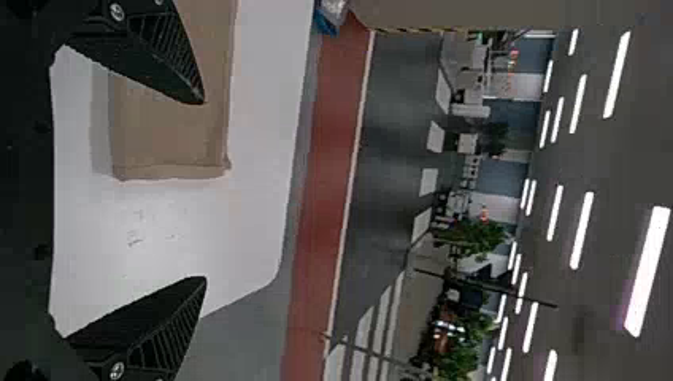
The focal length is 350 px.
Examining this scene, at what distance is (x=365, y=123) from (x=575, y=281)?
4.52 m

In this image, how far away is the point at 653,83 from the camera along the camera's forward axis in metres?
3.99

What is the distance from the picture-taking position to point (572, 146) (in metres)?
7.30

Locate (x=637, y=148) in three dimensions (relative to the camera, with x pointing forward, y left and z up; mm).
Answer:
(4058, -3515, 483)

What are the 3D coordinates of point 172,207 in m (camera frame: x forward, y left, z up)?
(0.429, 0.212, -0.023)

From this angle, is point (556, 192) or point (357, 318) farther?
point (556, 192)

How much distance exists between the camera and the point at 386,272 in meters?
5.16

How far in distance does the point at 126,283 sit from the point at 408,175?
5236mm

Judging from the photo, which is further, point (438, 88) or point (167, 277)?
point (438, 88)

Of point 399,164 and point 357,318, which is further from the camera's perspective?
point 399,164

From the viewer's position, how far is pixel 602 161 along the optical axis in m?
5.21

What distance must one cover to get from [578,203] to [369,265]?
4.25 m

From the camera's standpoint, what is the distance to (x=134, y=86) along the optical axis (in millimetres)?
350

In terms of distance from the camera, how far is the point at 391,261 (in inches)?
210.09

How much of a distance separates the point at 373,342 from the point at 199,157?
529.6 centimetres

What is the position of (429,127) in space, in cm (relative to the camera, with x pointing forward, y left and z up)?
(635.3, -161.8, 112.9)

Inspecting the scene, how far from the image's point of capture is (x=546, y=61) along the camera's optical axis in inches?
449.80

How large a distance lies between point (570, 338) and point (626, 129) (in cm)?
309.1

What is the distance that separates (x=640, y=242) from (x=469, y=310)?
9.40 m

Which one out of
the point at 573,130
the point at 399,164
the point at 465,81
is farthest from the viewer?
the point at 465,81

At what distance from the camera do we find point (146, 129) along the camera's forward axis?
0.37 meters

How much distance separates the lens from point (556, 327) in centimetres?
592.6

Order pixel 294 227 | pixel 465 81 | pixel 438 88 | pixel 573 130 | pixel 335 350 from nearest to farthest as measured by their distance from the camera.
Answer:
pixel 294 227 → pixel 335 350 → pixel 438 88 → pixel 573 130 → pixel 465 81
